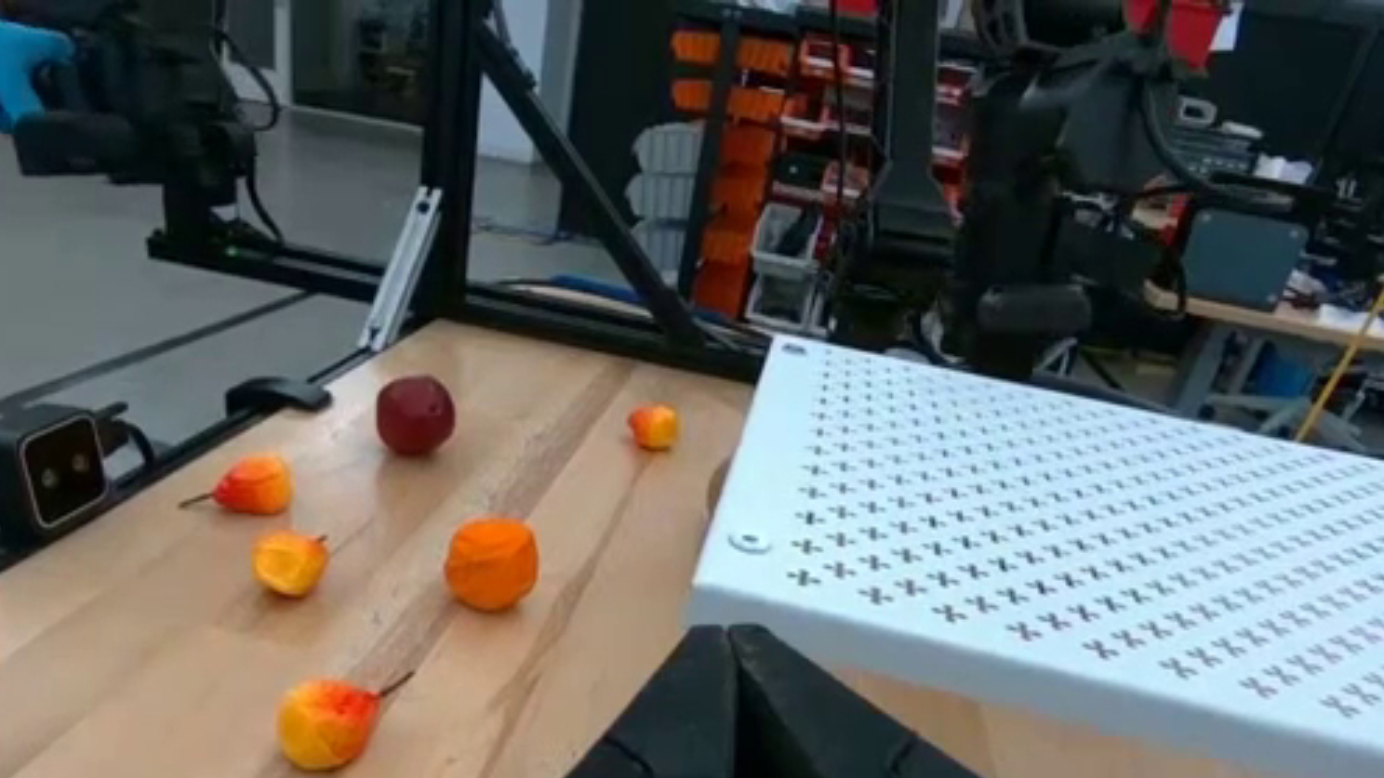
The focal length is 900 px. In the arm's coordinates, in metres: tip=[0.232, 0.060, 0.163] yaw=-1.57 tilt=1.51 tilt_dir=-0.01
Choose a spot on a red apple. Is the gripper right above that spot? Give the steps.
Red apple: at (417, 408)
Where the gripper would land: below the picture
Offset right in the picture ≈ -0.125 m
Offset up in the picture ≈ 0.412 m
Picture right, in the arm's axes = (cos(yaw), sin(yaw)) = (cos(-1.57), sin(-1.57)) = (0.001, -1.000)
Picture up, in the arm's axes = (-sin(yaw), cos(yaw)) = (1.000, 0.001)
Move = offset right × picture right + offset up × picture up = -0.125 × (0.001, -1.000) + 0.412 × (1.000, 0.001) = (0.412, 0.125) m
New position = tip + move = (0.232, 0.060) + (0.412, 0.125) = (0.644, 0.185) m
Length of the move = √(0.412² + 0.125²) = 0.431 m
Lined up (within 0.02 m)? 0.431 ≥ 0.02, so no
